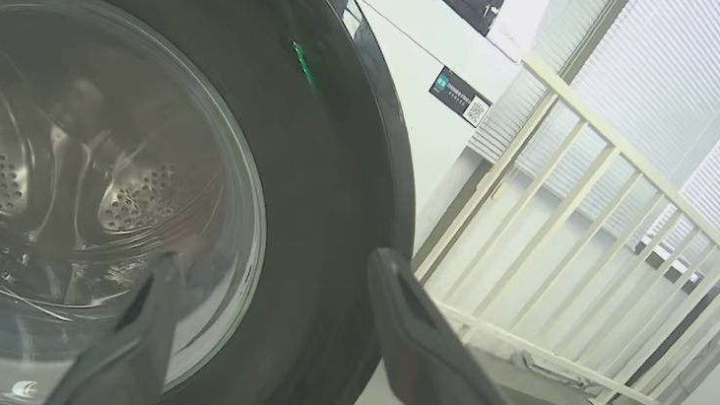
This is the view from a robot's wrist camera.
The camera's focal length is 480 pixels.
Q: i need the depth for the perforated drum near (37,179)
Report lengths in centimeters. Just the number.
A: 34.0
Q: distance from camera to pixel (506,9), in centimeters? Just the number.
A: 43.8
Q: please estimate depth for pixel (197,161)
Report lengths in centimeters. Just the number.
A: 35.6
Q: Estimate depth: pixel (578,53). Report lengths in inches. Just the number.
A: 64.3
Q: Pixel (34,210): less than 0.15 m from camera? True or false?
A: False.
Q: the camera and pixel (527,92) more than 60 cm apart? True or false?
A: True.
